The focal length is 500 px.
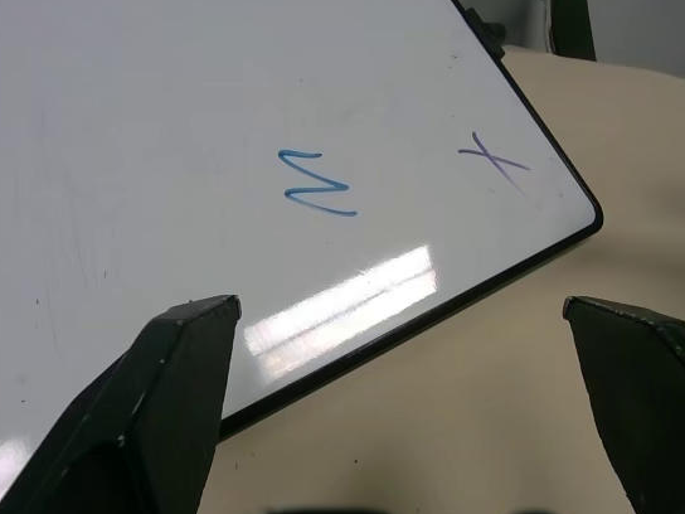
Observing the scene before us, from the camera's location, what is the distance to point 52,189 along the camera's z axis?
0.530 feet

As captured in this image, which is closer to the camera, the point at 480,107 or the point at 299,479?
the point at 299,479

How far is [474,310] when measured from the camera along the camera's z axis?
20.8 cm

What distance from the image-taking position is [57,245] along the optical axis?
15.5 cm

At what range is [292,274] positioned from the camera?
0.177 m

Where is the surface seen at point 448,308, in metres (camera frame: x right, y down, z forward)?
(0.042, 0.020, 0.194)

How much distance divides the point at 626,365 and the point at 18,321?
0.155 metres

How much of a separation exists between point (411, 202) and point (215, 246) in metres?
0.083

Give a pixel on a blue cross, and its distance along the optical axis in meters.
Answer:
[495, 159], 0.234 meters

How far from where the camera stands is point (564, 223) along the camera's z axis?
23.4cm

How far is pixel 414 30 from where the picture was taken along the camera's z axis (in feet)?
0.821

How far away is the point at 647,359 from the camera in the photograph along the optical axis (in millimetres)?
74

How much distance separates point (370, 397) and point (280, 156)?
0.320ft

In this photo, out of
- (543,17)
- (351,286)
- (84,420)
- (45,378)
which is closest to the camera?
(84,420)

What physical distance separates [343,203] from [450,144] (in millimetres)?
67

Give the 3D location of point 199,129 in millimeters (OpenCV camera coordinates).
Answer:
(-53, -48, 187)

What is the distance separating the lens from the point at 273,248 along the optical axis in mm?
178

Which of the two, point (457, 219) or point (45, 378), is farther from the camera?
point (457, 219)

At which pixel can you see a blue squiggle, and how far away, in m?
[340, 187], 0.198 m
